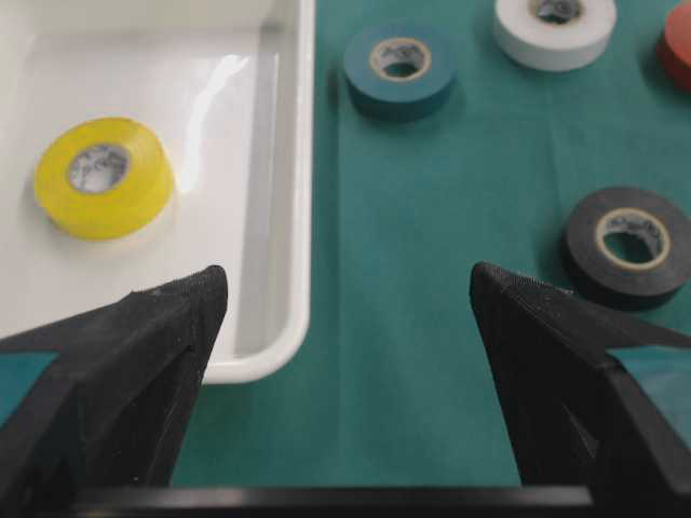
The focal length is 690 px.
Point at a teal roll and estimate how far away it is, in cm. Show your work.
Pixel: (400, 64)
Edges: (349, 84), (454, 59)
Apparent size = sqrt((454 - 349)^2 + (84 - 59)^2) = 108 px
True size: about 6.8 cm
Distance from the camera = focal length * true size / apparent size = 690 * 6.8 / 108 = 43.4 cm
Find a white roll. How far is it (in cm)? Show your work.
Pixel: (541, 43)
Edges: (496, 35), (610, 35)
Apparent size = 610 - 496 = 114 px
True size: about 7.1 cm
Distance from the camera = focal length * true size / apparent size = 690 * 7.1 / 114 = 43.0 cm
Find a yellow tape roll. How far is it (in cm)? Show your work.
Pixel: (104, 180)
Edges: (40, 204), (164, 155)
Apparent size = sqrt((164 - 40)^2 + (204 - 155)^2) = 133 px
True size: about 7.3 cm
Distance from the camera = focal length * true size / apparent size = 690 * 7.3 / 133 = 37.9 cm
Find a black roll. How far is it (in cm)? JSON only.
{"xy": [618, 283], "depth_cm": 34.5}
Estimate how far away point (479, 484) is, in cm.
31.4
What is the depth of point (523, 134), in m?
0.417
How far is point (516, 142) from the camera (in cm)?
41.4
